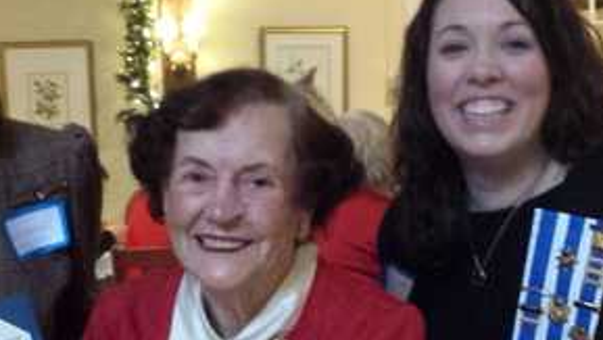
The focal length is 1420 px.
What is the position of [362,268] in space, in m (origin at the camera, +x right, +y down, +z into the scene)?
(0.11, 0.18, 2.61)

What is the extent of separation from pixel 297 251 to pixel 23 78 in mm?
7327

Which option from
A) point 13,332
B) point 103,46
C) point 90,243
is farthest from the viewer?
point 103,46

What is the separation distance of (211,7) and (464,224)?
717cm

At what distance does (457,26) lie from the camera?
6.64 ft

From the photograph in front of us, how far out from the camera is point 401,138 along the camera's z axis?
2199mm

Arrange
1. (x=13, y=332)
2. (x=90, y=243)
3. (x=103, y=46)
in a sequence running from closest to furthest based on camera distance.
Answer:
(x=13, y=332) → (x=90, y=243) → (x=103, y=46)

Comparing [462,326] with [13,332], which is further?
[462,326]

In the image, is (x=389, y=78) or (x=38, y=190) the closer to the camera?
(x=38, y=190)

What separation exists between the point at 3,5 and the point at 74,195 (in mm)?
7283

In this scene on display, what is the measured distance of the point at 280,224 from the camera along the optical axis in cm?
175

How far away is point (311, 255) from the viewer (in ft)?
5.98

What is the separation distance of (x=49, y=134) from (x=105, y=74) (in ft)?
23.4

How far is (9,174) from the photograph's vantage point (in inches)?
73.5

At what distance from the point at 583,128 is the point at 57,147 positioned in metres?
0.73

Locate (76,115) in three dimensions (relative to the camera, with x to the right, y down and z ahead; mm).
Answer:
(-1421, -342, 8969)

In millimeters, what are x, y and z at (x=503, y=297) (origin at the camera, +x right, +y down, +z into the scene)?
(282, 178, 1998)

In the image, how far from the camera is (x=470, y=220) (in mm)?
2080

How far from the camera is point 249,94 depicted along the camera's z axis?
178 cm

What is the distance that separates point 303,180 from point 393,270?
1.56 feet

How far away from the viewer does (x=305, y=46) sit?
9.22 m

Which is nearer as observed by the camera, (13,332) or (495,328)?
(13,332)

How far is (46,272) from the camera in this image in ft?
6.08
